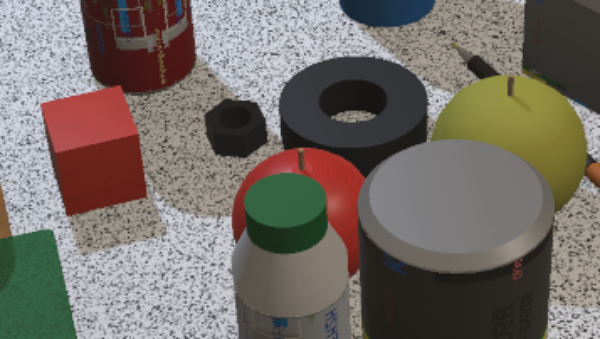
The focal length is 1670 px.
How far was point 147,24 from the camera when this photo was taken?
30.75 inches

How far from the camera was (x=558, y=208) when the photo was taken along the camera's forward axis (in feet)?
2.322

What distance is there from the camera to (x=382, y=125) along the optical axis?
0.756 m

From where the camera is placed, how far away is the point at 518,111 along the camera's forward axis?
2.272 feet

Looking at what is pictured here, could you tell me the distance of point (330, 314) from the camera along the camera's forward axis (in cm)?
62.1

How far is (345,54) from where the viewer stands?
829mm

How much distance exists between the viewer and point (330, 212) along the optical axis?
26.29 inches

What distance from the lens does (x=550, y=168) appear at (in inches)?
27.16
